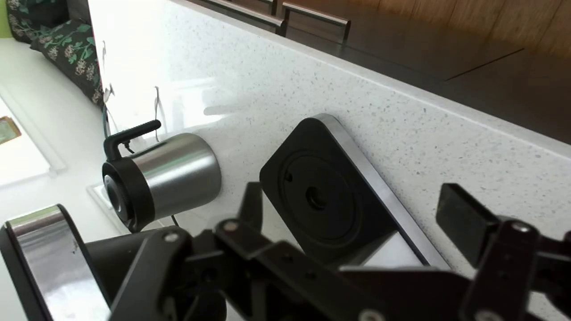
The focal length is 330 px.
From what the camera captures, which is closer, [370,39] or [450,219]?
[450,219]

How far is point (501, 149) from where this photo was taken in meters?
0.30

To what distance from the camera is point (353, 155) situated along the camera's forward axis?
38.9 centimetres

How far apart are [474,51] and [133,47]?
824 millimetres

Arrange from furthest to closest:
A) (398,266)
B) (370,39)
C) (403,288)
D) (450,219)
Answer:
(370,39), (398,266), (450,219), (403,288)

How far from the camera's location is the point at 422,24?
1.14m

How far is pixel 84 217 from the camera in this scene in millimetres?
1028

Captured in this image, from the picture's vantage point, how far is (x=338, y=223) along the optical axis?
1.400ft

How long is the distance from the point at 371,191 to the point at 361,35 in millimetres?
486

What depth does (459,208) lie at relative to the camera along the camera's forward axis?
0.465 feet

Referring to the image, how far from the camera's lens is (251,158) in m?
0.58

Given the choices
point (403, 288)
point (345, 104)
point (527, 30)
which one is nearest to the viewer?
point (403, 288)

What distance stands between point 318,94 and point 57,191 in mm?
1085

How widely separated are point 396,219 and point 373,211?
0.03 m

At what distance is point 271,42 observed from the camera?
0.46 metres

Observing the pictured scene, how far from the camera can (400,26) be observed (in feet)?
3.23

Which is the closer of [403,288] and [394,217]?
[403,288]

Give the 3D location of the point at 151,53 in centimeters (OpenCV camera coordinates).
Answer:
(-29.2, -23.3, 70.3)

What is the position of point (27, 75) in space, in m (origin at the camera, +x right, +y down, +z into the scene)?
(-1.418, -0.472, 1.788)

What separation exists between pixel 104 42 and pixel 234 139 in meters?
0.54

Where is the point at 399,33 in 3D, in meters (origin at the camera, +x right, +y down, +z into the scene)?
(0.293, -0.336, 0.854)

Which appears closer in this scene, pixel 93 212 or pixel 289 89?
pixel 289 89

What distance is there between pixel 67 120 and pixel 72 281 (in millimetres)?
1567
